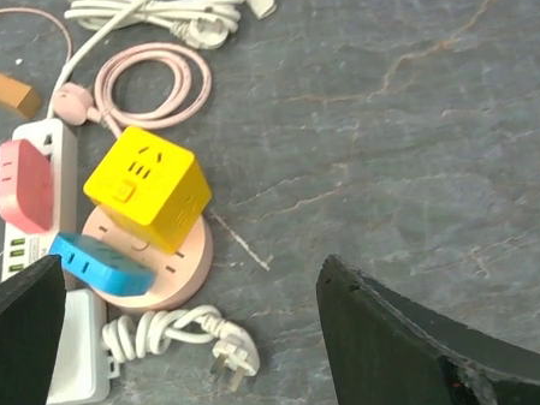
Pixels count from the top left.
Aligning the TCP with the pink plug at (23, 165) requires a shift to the left.
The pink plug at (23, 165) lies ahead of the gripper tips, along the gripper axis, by 18.5 cm.
